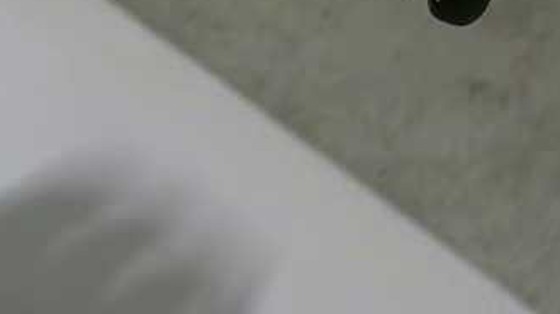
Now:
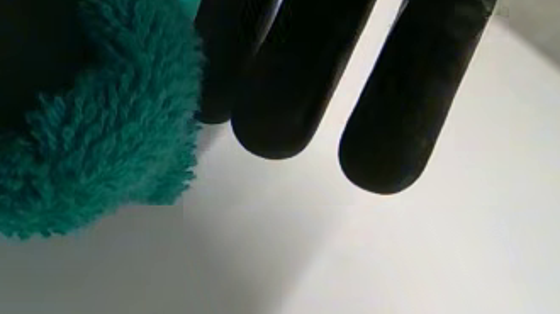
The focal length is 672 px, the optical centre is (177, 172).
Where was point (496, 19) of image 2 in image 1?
[218, 80]
